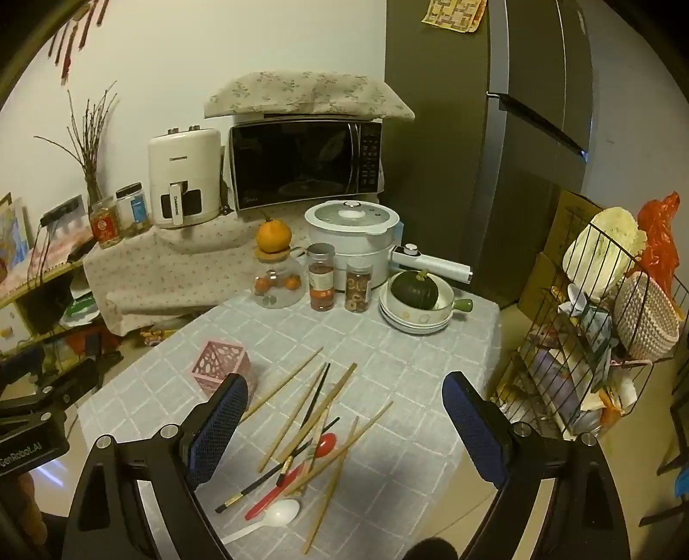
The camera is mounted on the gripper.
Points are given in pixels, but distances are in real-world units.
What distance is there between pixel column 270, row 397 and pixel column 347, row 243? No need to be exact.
35 centimetres
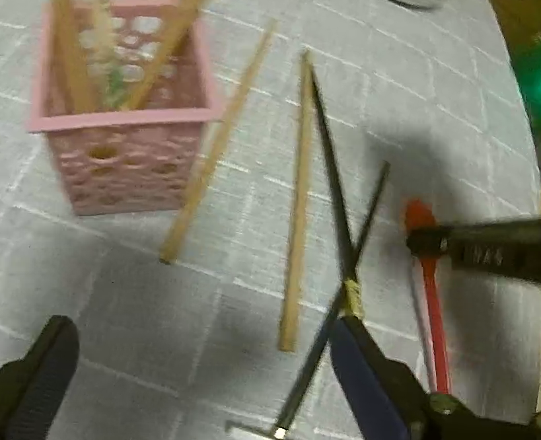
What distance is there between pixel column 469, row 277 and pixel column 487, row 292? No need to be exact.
2 centimetres
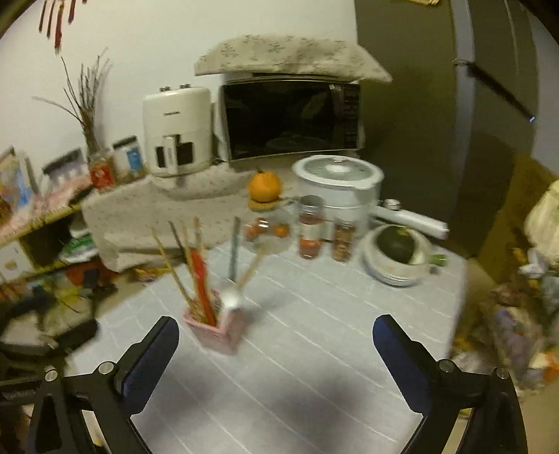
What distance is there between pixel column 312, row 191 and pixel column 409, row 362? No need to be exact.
49 centimetres
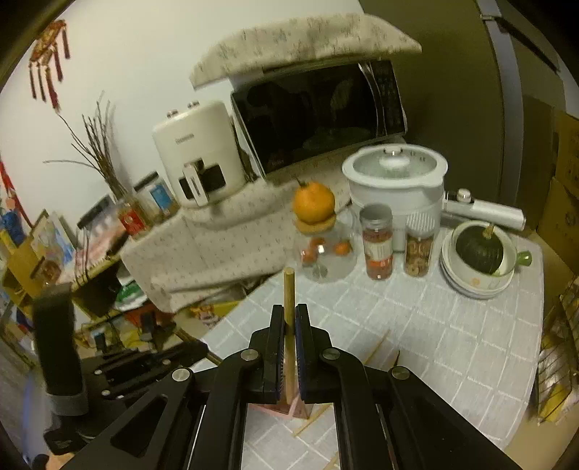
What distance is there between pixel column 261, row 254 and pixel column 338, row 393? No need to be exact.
63 centimetres
